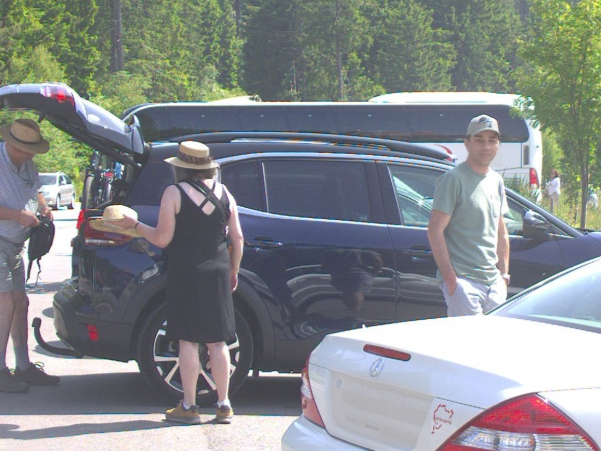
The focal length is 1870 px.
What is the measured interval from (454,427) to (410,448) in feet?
0.62

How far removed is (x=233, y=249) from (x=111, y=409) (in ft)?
4.63

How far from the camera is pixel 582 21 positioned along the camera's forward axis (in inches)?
1064

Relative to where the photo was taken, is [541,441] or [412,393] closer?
[541,441]

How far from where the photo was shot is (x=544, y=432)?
5.40 meters

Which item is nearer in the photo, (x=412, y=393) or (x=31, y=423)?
(x=412, y=393)

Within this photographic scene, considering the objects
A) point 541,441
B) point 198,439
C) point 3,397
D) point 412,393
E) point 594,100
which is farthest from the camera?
point 594,100

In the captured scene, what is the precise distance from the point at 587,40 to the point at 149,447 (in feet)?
59.4

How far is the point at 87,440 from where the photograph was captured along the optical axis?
33.3 feet

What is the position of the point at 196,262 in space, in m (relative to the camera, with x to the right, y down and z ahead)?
(-0.59, 0.21, 10.55)

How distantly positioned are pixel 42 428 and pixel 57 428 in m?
0.15

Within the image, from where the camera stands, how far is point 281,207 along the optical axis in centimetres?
1148

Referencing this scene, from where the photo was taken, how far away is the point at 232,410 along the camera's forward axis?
10696mm

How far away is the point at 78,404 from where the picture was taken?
1158 cm

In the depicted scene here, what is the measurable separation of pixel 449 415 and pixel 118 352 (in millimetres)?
5887

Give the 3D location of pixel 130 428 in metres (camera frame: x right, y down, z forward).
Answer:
(-0.95, 1.13, 10.49)

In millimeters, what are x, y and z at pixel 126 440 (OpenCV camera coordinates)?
(-948, 1165, 10211)

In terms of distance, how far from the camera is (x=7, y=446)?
386 inches

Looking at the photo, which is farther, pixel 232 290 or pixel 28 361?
pixel 28 361

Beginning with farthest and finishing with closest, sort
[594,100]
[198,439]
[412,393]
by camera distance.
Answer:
[594,100] > [198,439] > [412,393]

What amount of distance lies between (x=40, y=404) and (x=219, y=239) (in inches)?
73.0

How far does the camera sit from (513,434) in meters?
5.35

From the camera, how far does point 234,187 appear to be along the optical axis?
10.7m
